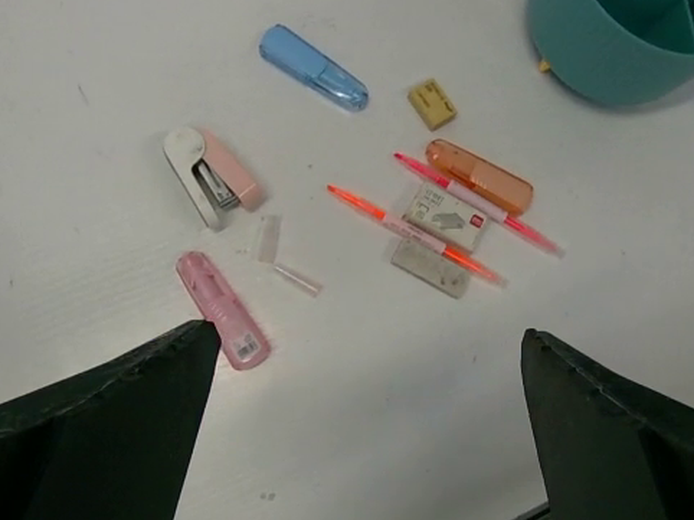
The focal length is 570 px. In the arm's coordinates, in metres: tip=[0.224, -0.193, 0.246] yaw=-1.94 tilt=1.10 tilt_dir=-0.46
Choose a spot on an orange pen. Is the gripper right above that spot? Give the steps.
Orange pen: at (396, 225)
Going straight down, the gripper lands at: (314, 371)
Offset right in the picture ≈ 0.053 m
Offset up in the picture ≈ 0.102 m
Picture right, in the arm's axes = (cos(yaw), sin(yaw)) = (cos(-1.94), sin(-1.94)) = (-0.361, -0.933)
Picture up, in the arm's axes = (-sin(yaw), cos(yaw)) = (0.933, -0.361)
Move = offset right * picture right + offset up * picture up = 0.053 * (-0.361, -0.933) + 0.102 * (0.933, -0.361) = (0.076, -0.086) m
New position = tip + move = (0.224, -0.193) + (0.076, -0.086) = (0.300, -0.279) m
Length of the move = sqrt(0.076^2 + (-0.086)^2) = 0.115 m
Lined up (within 0.02 m)? 0.115 >= 0.02, so no
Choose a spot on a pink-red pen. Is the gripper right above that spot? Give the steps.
Pink-red pen: at (422, 169)
Going straight down, the gripper lands at: (314, 371)
Offset right in the picture ≈ 0.071 m
Offset up in the picture ≈ 0.146 m
Picture right, in the arm's axes = (cos(yaw), sin(yaw)) = (cos(-1.94), sin(-1.94)) = (-0.361, -0.933)
Picture up, in the arm's axes = (-sin(yaw), cos(yaw)) = (0.933, -0.361)
Move = offset right * picture right + offset up * picture up = 0.071 * (-0.361, -0.933) + 0.146 * (0.933, -0.361) = (0.111, -0.119) m
New position = tip + move = (0.224, -0.193) + (0.111, -0.119) = (0.335, -0.312) m
Length of the move = sqrt(0.111^2 + (-0.119)^2) = 0.163 m
Lined up (within 0.02 m)? 0.163 >= 0.02, so no
